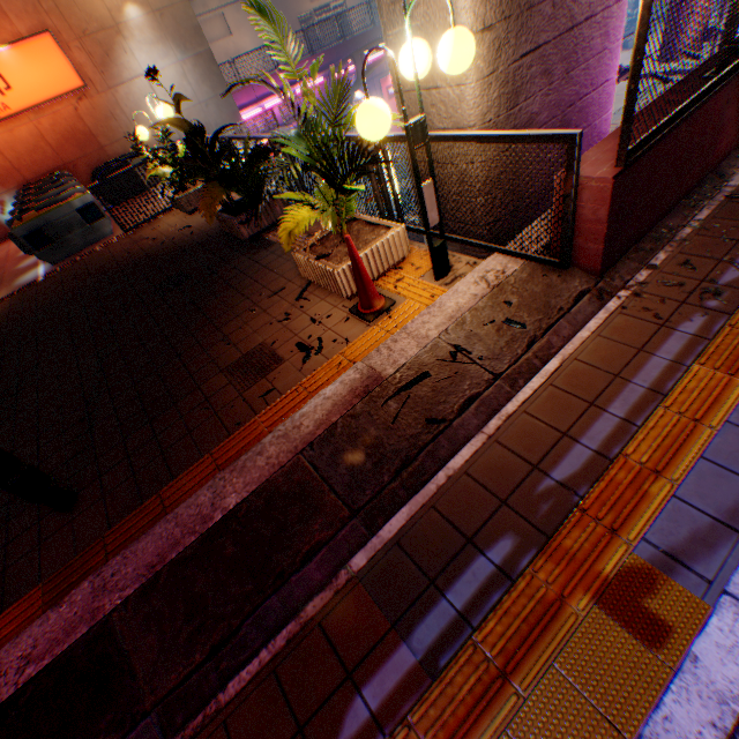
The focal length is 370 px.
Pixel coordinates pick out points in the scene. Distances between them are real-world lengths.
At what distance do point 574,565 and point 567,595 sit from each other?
170 millimetres

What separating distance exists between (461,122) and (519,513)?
4.15 m

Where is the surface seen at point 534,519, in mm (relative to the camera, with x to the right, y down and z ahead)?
(1047, 952, 2352)

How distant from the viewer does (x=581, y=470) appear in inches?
97.3

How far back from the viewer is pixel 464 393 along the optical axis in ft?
10.1

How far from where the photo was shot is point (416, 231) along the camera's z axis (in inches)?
191

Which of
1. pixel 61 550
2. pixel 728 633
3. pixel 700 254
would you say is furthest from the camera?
pixel 700 254

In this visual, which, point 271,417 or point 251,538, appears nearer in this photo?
point 251,538

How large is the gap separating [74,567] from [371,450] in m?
2.49

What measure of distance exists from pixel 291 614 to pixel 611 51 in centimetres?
726

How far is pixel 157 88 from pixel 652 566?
20.9m

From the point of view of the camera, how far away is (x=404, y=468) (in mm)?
2795

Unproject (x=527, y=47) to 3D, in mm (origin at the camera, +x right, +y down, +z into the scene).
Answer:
(1691, -3451, 3965)

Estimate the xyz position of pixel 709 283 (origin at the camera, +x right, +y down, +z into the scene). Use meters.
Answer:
(2.97, -0.75, 3.23)

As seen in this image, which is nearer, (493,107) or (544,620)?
(544,620)

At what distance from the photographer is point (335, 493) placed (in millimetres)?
2756

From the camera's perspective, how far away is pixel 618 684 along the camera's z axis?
1.75m

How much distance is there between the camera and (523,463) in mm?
2617

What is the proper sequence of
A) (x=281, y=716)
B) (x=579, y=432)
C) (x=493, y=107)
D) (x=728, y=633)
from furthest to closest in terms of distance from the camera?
(x=493, y=107) > (x=579, y=432) > (x=281, y=716) > (x=728, y=633)

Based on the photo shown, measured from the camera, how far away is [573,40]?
4340 millimetres

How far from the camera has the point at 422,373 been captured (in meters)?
3.24

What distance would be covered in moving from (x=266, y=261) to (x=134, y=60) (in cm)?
1535
